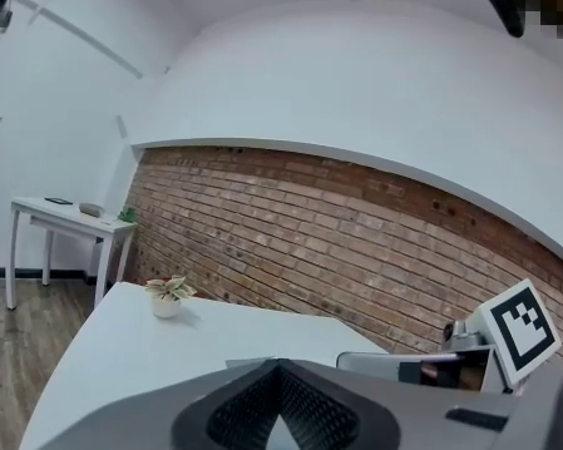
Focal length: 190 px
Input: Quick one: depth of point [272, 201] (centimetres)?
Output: Around 98.8 cm.
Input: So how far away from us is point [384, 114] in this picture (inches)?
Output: Approximately 29.4 in.
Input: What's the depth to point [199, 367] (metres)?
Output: The camera is 0.217 m from point [199, 367].
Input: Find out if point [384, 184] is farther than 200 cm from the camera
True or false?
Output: false
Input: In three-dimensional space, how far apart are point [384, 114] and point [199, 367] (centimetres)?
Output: Just about 104.9 cm.
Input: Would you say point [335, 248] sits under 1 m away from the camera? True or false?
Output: true
